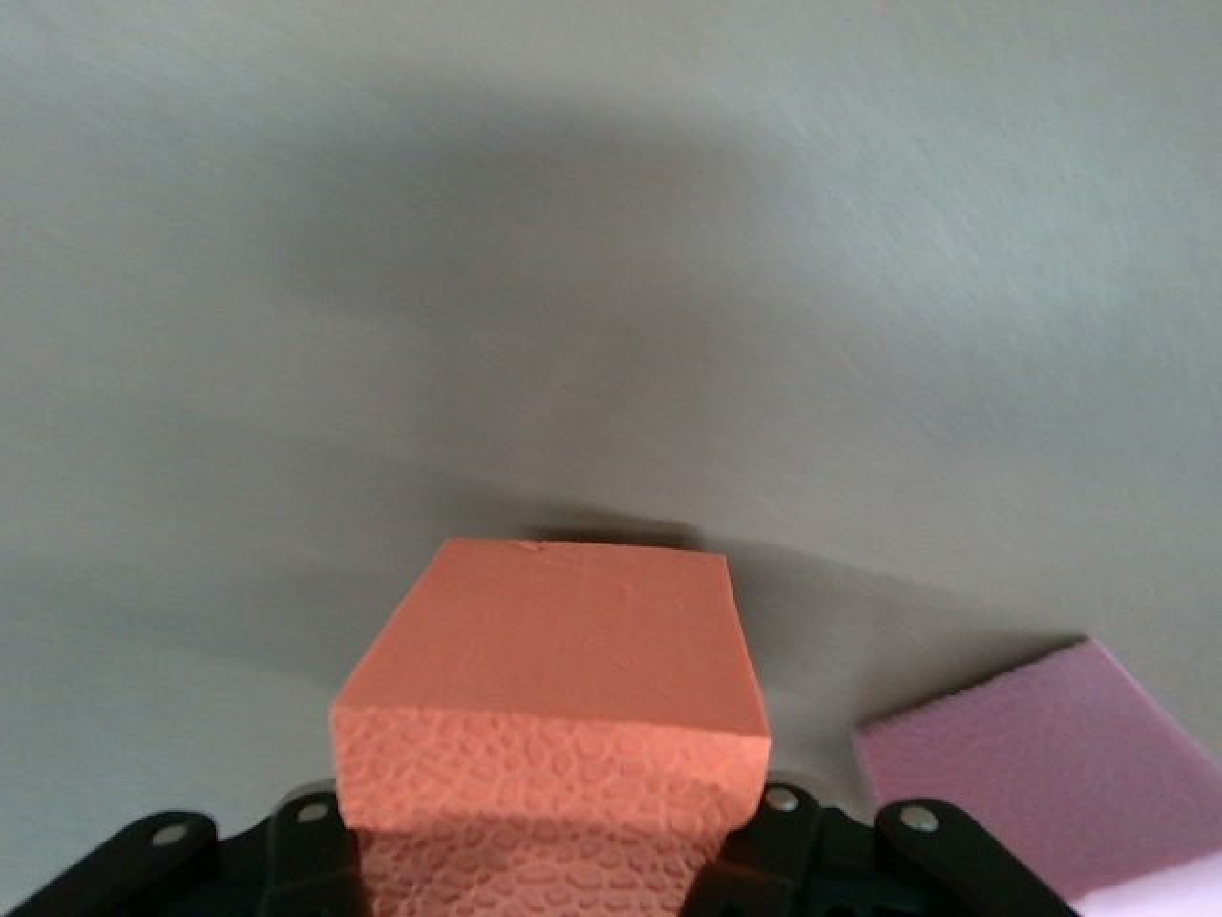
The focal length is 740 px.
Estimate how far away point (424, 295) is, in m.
0.152
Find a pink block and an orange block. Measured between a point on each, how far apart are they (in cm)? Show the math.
Pink block: at (1058, 753), depth ≈ 13.7 cm
Orange block: at (554, 702), depth ≈ 10.0 cm
Difference across the image ≈ 9.4 cm
Depth difference = 13.7 − 10.0 = 3.7 cm
Straight-line distance = √(difference across the image² + depth difference²) = √(9.4² + 3.7²) = 10.1 cm
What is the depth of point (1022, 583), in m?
0.158
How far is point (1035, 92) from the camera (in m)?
0.129
